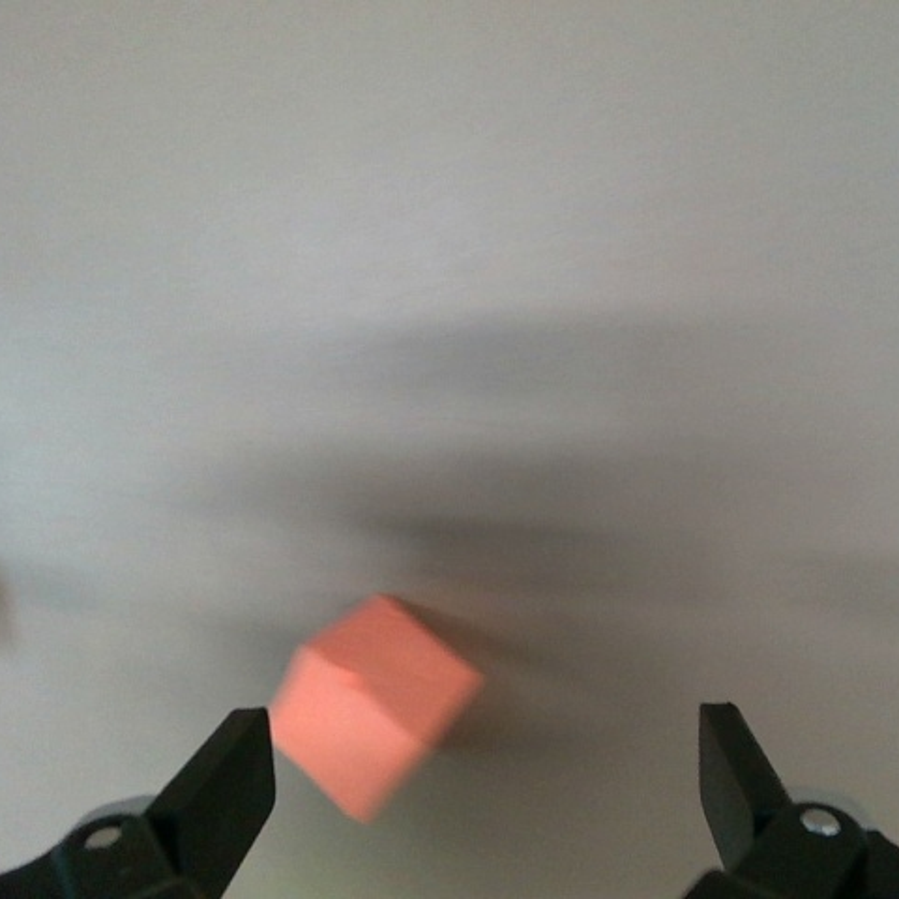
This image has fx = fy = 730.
how far till the fingertips are even with the orange block at pixel column 373, row 692
In cm, please. Digits only.
12.8

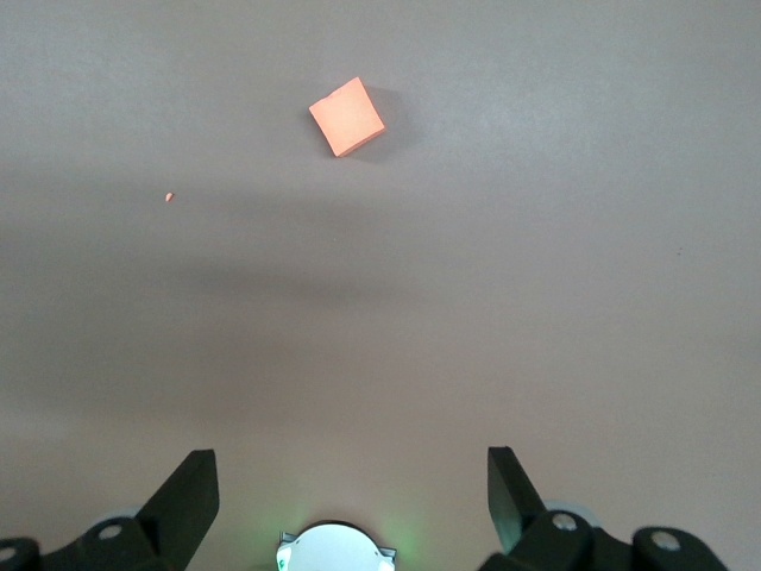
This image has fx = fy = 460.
how far till the fingertips are even with the orange block at pixel column 347, row 118
In cm, please. Digits only.
36.2

